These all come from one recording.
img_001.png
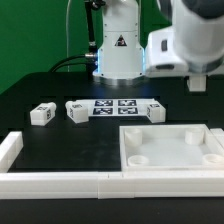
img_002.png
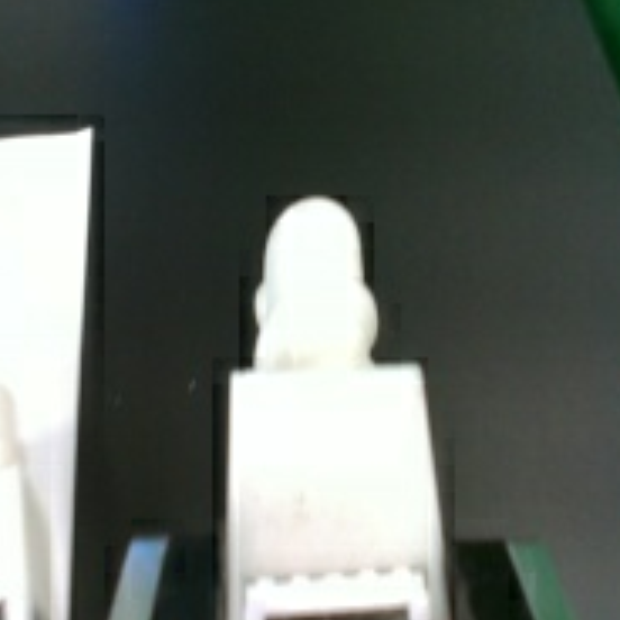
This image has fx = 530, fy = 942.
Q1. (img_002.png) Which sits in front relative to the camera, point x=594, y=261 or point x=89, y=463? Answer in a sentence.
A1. The closer one is point x=89, y=463.

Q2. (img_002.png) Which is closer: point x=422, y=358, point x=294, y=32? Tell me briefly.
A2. Should be point x=422, y=358.

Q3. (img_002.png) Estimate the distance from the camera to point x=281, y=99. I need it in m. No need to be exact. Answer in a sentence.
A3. The depth is 0.25 m.

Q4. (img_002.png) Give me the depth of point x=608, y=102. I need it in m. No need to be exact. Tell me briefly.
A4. 0.27 m or so.

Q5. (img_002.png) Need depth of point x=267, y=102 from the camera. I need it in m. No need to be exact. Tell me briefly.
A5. Close to 0.25 m.

